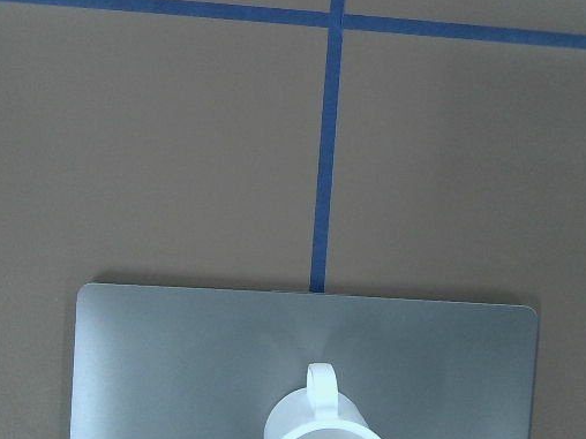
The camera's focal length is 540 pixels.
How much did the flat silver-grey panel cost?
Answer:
Can't tell from the photo
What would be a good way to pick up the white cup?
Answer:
Grasp it gently by its handle or around its sides, keeping it upright.
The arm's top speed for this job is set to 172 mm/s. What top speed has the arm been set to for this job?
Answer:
The arm's top speed is set to 172 mm/s.
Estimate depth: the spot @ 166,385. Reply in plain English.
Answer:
Along the camera's viewing axis, the spot @ 166,385 is 349 millimeters out.
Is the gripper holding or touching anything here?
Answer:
No gripper is visible to tell
